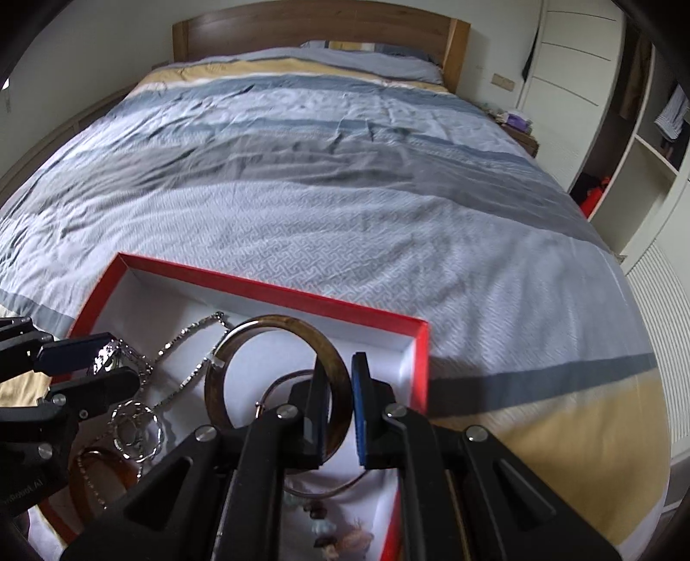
> I want to know how far point 187,123 is from the camera. Round it.
16 inches
> Is point 416,418 less than 4 inches from the camera? True or false?
true
> From this vantage point, how far off is point 426,228? Round it.
9 inches
> how far away is point 534,281 from the camera in this shot
Round it.
8 inches
> What depth does the camera see point 387,250 at? Round it.
8 inches
> Assess if point 359,485 is at a larger distance from the camera than point 539,139. True or false?
false
